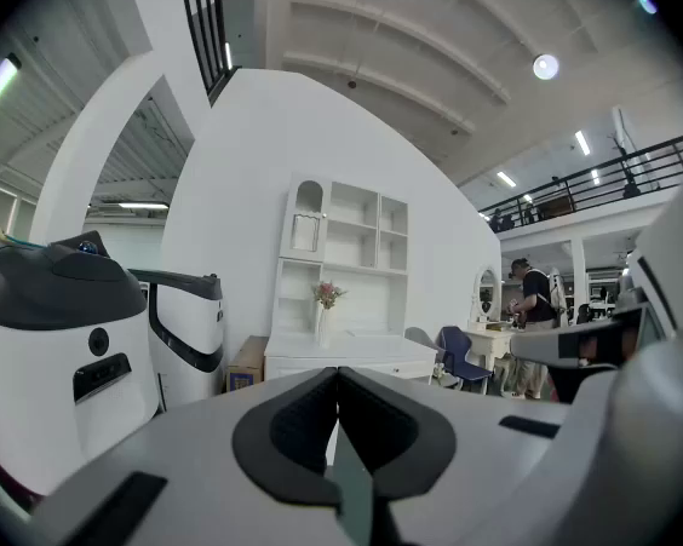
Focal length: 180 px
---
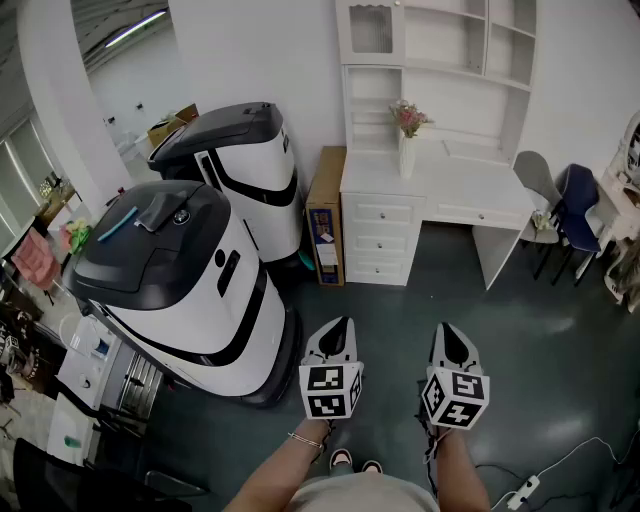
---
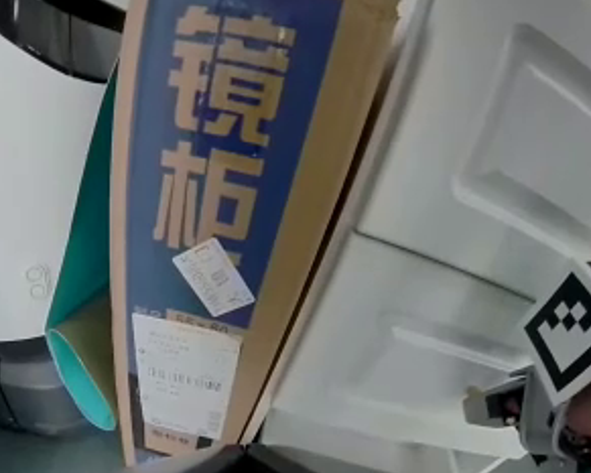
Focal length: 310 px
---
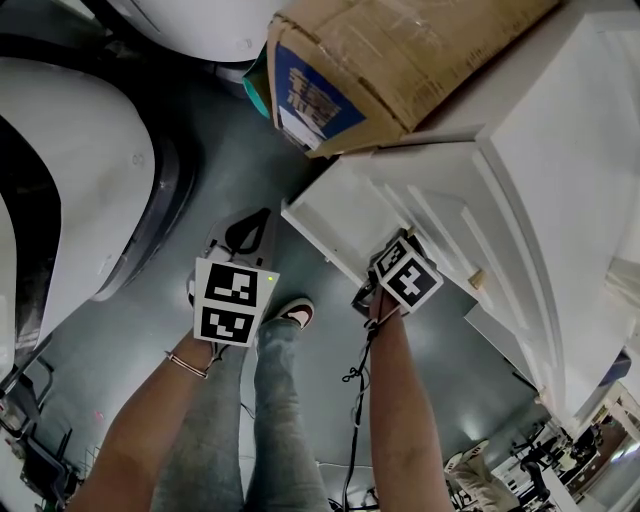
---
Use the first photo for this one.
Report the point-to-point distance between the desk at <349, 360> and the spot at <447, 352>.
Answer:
4.0 ft.
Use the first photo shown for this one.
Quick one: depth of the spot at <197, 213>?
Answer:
4.0 ft.
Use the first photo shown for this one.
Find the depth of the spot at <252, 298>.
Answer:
4.2 ft.
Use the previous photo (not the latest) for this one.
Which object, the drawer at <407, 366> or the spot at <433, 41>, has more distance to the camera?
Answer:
The drawer at <407, 366>.
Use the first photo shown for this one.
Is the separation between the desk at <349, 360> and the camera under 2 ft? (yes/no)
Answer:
No.
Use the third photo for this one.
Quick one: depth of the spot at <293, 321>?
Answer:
0.8 ft.
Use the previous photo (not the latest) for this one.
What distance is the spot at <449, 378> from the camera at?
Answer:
0.9 ft.
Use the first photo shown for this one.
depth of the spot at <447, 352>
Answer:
5.0 ft.
